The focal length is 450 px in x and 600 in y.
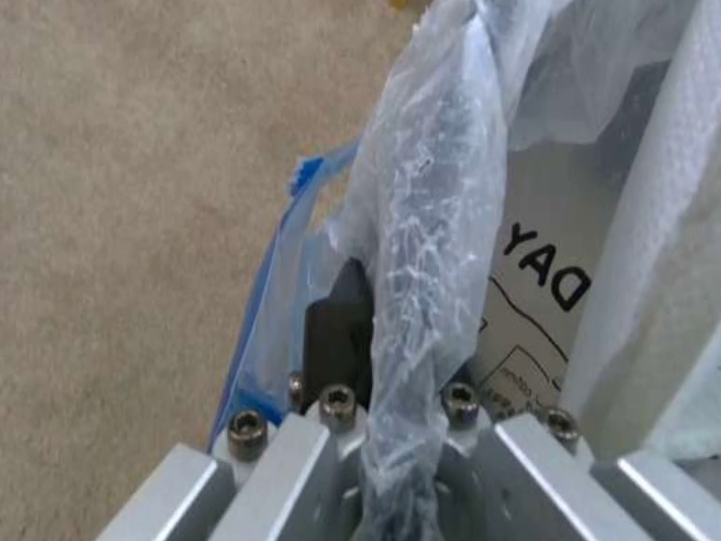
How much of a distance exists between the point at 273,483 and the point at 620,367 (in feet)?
0.336

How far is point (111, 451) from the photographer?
1.168ft

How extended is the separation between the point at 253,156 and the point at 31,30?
30.8cm

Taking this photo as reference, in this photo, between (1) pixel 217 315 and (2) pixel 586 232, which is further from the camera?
(1) pixel 217 315

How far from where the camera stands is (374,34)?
722mm

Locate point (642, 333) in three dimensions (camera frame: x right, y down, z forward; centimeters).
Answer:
(7.5, 1.3, 12.5)

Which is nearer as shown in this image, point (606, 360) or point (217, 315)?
point (606, 360)

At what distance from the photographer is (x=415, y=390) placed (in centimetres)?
9.9

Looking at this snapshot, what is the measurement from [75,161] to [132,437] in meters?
0.251

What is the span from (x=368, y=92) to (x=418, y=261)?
1.915ft

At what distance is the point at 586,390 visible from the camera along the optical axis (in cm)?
13.7

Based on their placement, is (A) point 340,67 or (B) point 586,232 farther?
(A) point 340,67

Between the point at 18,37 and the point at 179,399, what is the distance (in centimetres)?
42.1

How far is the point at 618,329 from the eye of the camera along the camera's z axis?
130mm

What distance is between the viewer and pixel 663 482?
77 mm

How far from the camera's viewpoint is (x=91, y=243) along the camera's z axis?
1.426ft

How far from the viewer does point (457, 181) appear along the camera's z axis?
105 mm

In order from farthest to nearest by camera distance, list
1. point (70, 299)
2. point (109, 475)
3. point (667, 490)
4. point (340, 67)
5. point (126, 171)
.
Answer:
point (340, 67), point (126, 171), point (70, 299), point (109, 475), point (667, 490)

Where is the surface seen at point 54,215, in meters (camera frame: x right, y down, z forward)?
(-0.310, -0.042, 0.437)

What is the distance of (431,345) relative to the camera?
10.1cm

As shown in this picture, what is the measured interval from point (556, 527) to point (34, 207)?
517 millimetres

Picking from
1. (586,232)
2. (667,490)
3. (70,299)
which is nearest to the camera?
(667,490)

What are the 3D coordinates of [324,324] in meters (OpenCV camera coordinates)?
(-0.010, 0.011, 0.125)
